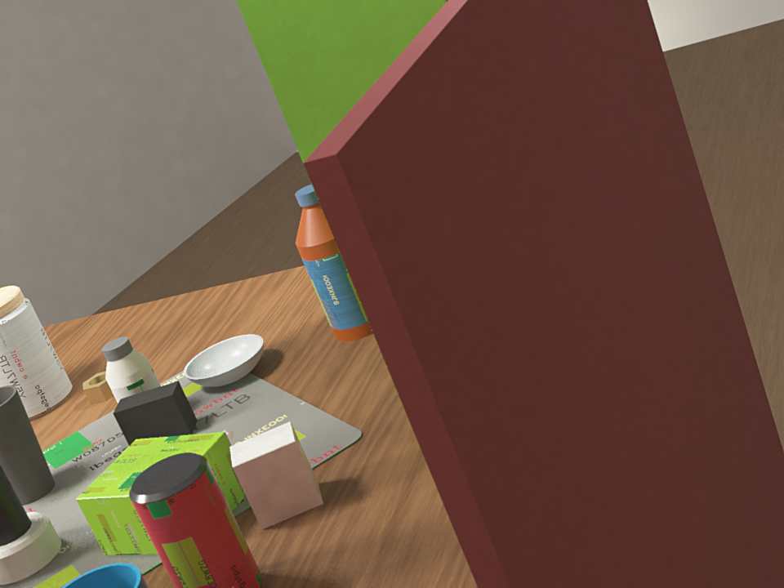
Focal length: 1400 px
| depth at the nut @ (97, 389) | 1.63 m |
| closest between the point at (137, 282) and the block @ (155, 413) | The block @ (155, 413) |
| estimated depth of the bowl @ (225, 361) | 1.58 m |
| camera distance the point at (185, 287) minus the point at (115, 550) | 3.80 m |
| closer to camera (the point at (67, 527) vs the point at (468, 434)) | The point at (468, 434) |
